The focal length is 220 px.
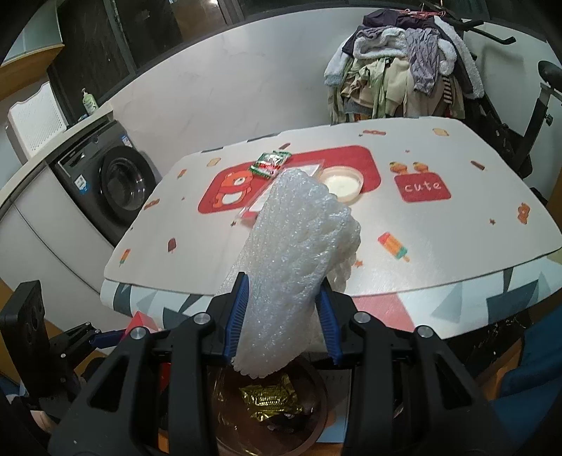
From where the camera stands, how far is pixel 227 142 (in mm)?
1252

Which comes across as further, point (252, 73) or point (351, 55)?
point (252, 73)

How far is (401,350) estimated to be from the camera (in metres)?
0.058

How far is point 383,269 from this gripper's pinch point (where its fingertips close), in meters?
0.166

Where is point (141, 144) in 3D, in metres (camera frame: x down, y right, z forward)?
(-0.533, -0.924, 1.142)

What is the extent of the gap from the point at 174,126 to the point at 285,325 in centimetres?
137.7

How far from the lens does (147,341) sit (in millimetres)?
56

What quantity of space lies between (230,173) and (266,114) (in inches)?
32.10

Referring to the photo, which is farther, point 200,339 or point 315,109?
point 315,109

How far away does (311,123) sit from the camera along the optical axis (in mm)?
1210

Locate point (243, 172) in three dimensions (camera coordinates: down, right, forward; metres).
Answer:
(-0.126, -0.091, 0.507)

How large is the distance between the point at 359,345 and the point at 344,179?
1.145 ft

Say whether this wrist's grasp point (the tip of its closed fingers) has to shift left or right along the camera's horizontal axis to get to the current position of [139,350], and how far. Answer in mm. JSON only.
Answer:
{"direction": "left", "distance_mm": 46}

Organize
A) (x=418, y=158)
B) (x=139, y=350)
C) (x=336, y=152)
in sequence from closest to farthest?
1. (x=139, y=350)
2. (x=418, y=158)
3. (x=336, y=152)

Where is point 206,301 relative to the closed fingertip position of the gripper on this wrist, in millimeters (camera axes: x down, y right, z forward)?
(73, -108, 153)

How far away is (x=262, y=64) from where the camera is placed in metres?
0.945

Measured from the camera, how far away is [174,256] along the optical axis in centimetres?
36.6

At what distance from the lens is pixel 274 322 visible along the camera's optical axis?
0.099 metres

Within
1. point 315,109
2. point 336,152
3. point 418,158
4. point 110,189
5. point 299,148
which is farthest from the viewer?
point 315,109

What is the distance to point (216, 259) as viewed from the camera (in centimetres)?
33.1

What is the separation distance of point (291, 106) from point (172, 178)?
2.788 feet

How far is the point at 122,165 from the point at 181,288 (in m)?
1.145

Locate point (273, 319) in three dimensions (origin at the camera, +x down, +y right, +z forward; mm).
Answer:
(46, -4, 99)

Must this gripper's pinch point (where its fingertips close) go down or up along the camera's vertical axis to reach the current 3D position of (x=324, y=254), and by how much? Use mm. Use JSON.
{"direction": "up", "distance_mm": 23}

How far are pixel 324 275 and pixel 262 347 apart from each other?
0.170 feet

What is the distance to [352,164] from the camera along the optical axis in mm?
405

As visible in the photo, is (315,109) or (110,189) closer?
(110,189)
